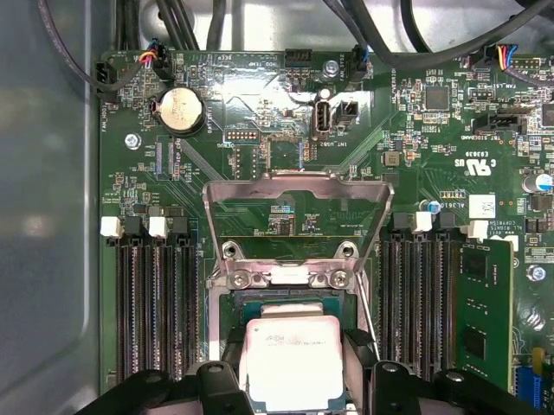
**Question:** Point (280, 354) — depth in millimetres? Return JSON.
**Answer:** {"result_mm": 151}

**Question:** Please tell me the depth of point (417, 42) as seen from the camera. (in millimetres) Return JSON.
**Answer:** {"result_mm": 170}

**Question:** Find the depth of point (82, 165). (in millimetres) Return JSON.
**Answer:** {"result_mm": 154}

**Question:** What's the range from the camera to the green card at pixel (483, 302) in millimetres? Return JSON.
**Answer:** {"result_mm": 143}

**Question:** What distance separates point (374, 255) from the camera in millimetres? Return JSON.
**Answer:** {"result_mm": 164}

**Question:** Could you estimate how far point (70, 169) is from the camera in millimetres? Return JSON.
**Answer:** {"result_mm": 145}

